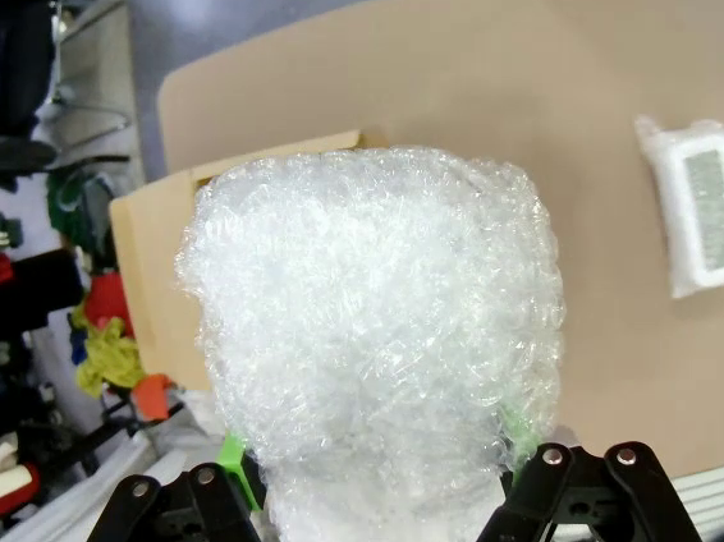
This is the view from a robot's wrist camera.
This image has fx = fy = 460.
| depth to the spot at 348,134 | 0.38 meters |
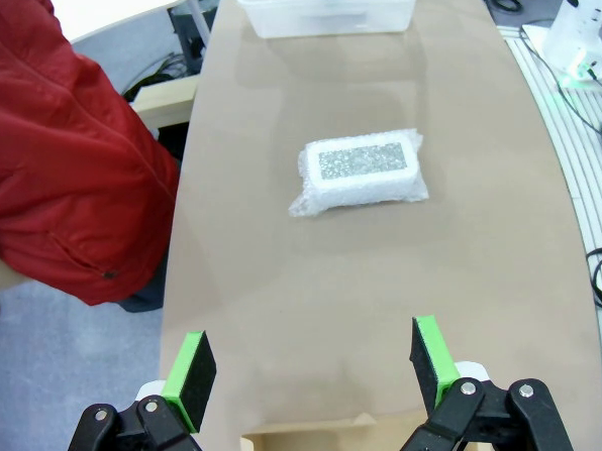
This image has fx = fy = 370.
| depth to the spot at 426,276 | 0.44 meters |
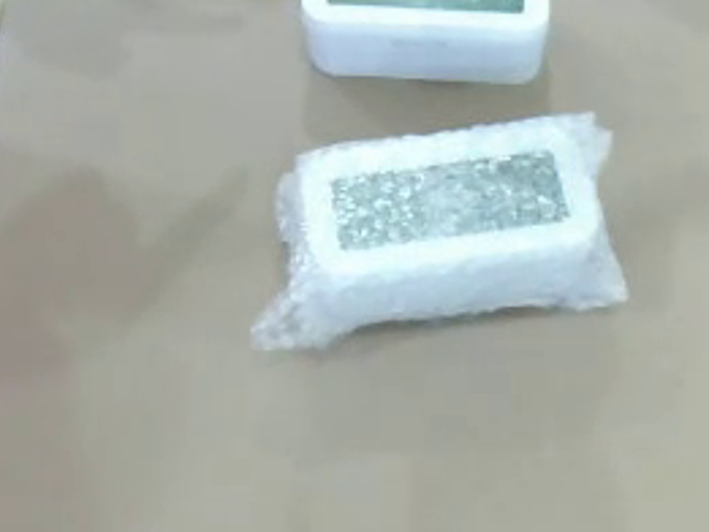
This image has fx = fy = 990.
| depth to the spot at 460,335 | 0.49 meters |
